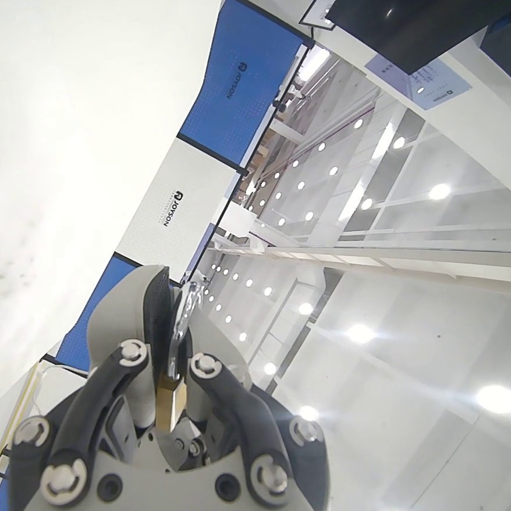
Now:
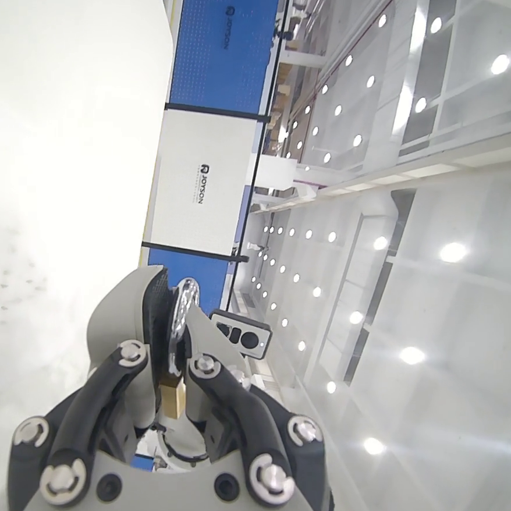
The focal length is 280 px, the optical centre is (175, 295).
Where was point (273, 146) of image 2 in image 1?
[240, 196]
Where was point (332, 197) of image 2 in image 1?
[276, 256]
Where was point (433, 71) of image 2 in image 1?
[385, 180]
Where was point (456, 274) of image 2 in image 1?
[358, 352]
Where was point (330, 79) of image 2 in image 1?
[302, 156]
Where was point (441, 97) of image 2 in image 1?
[385, 203]
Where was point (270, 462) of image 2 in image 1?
on the gripper
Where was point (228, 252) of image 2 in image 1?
[178, 278]
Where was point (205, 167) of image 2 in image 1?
[179, 194]
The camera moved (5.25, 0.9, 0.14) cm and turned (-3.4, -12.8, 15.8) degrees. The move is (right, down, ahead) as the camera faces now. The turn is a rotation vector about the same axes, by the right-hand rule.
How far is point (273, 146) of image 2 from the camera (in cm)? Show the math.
In image 1: (240, 196)
Lens distortion: small
Corrected for the turn = (240, 196) rotated by (3.4, 12.8, -15.8) degrees = (277, 145)
Shift in x = 277 - 273 = 4 px, too small to triangulate
Depth by eye ≈ 662.7 cm
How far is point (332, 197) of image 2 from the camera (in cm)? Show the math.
In image 1: (276, 256)
Lens distortion: small
Corrected for the turn = (276, 256) rotated by (3.4, 12.8, -15.8) degrees = (336, 195)
Shift in x = 336 - 332 = 4 px, too small to triangulate
Depth by eye ≈ 604.0 cm
